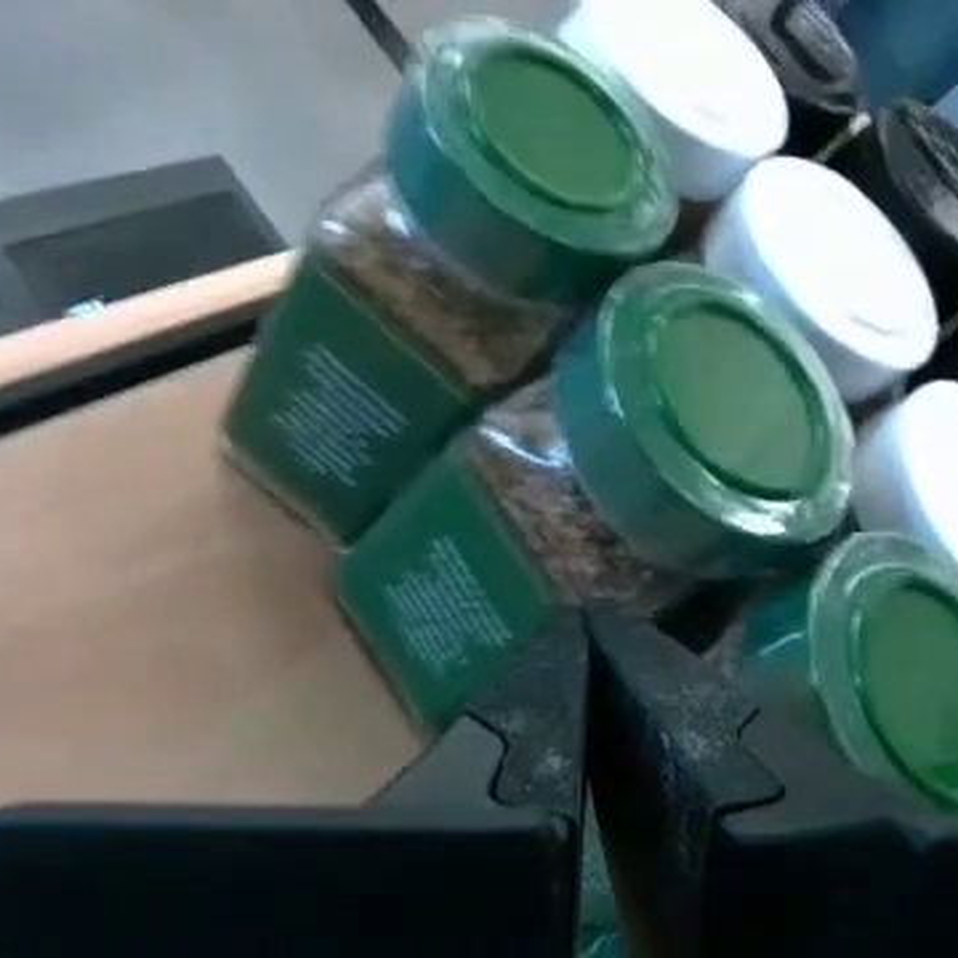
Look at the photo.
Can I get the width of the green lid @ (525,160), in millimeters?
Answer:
43
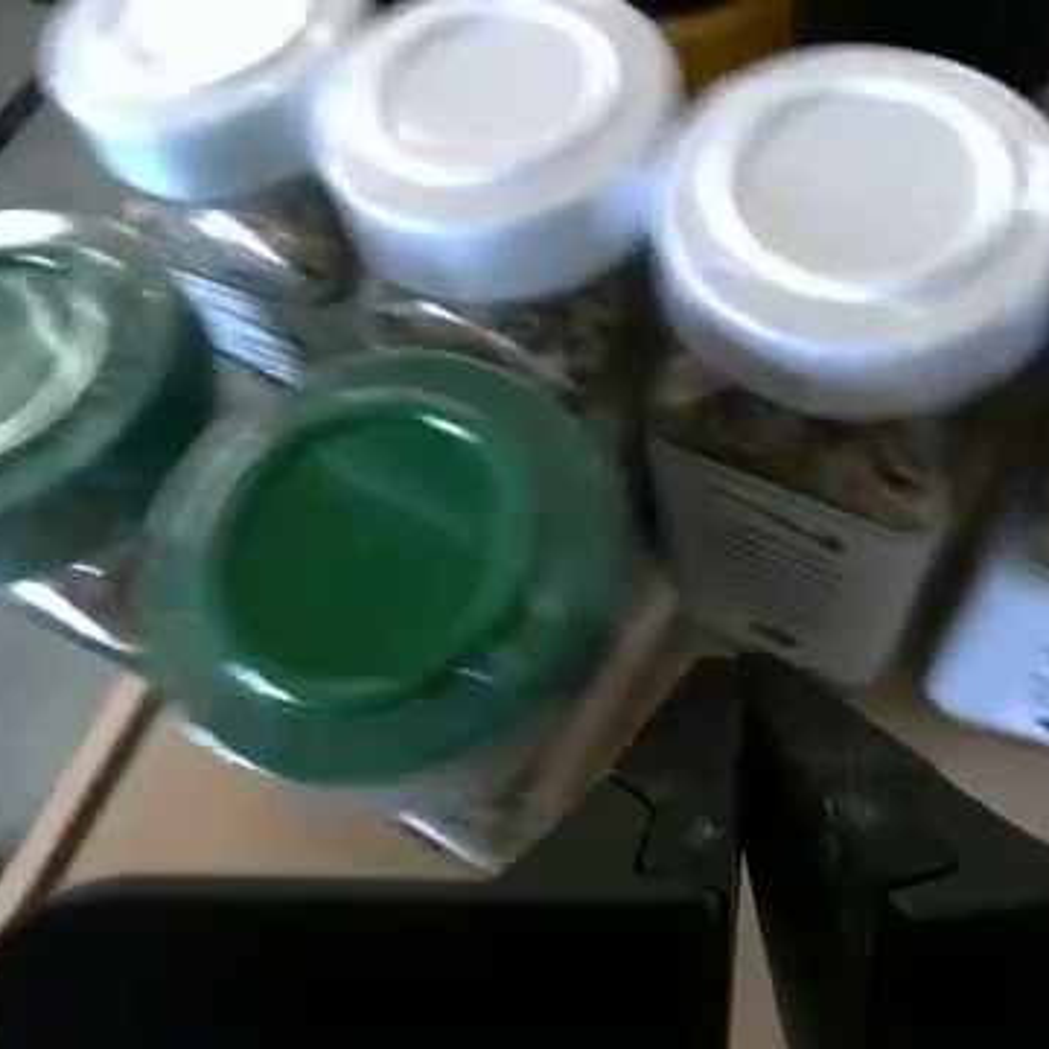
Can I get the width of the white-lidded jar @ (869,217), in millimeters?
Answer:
38
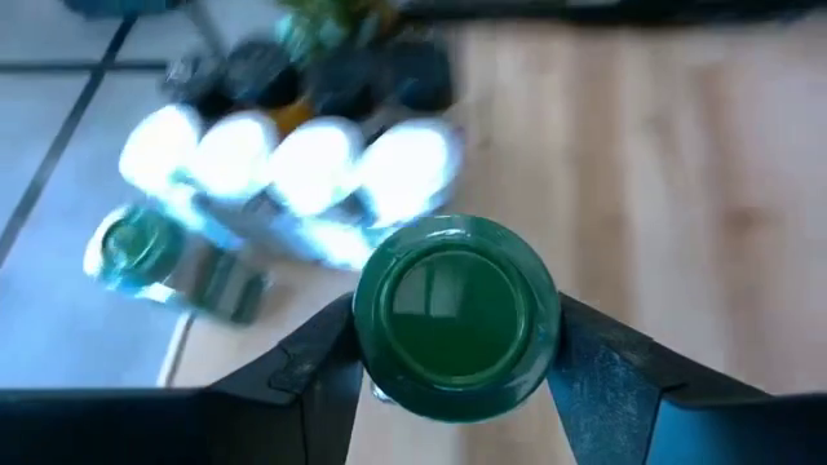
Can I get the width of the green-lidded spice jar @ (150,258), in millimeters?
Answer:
39
